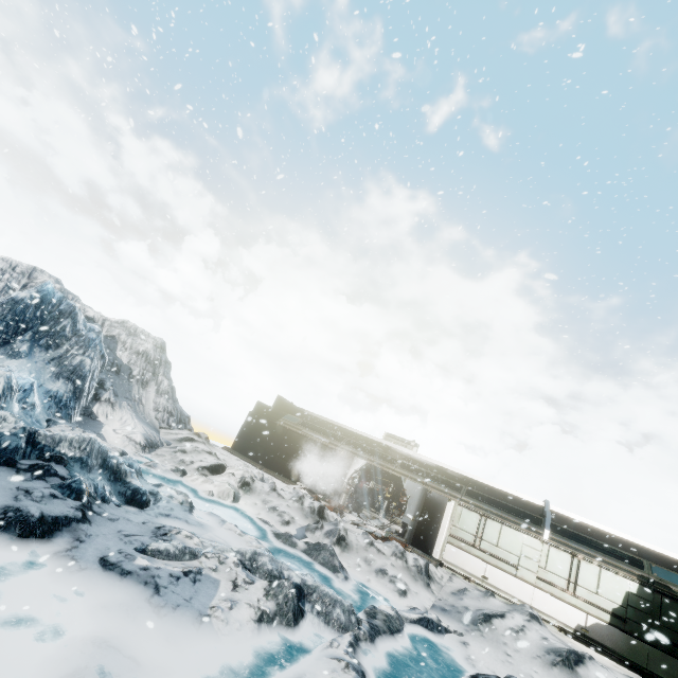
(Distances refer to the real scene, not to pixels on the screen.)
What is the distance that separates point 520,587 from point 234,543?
12.3 meters

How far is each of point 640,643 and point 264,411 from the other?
2084 cm

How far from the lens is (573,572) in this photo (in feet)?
45.0

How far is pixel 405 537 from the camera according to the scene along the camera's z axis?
1639 centimetres

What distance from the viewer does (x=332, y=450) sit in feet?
65.9

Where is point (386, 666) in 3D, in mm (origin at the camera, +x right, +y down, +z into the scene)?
(1000, 6955, 7191)

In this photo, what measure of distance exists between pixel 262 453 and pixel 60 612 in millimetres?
17495

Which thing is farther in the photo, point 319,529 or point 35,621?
point 319,529

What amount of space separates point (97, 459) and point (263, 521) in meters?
6.72

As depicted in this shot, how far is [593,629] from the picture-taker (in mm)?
12773

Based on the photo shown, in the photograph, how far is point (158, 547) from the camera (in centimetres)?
680

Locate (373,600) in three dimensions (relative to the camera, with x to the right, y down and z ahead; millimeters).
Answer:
(1107, 8395, 10898)

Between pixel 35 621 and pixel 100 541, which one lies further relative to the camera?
pixel 100 541

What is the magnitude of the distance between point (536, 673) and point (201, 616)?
9797 millimetres

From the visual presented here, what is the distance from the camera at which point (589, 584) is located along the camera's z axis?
43.9 feet

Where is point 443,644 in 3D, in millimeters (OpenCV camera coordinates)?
(2936, 8600, 9539)

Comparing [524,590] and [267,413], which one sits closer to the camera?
[524,590]

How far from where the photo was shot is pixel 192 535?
796cm

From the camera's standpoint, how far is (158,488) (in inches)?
410

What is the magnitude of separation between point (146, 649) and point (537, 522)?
67.3 feet

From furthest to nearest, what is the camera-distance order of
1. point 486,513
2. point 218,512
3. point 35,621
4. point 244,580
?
point 486,513 > point 218,512 > point 244,580 > point 35,621

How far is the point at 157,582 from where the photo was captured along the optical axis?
5.90m

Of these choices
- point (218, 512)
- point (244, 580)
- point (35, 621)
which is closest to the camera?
point (35, 621)
